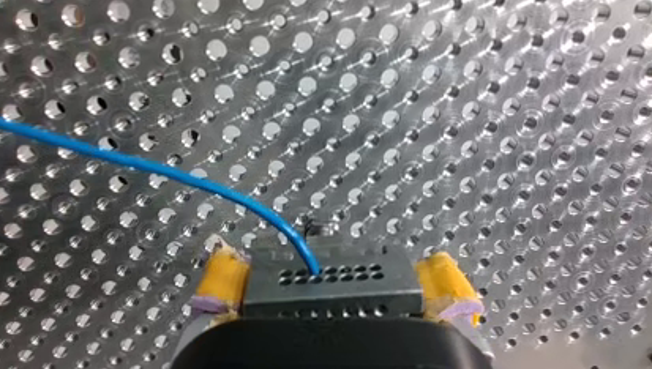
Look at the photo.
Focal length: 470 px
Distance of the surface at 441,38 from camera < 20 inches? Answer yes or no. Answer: yes
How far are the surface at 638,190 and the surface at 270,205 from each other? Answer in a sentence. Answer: I'd say 8 inches.
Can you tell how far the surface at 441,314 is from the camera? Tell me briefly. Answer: Maybe 5 inches.
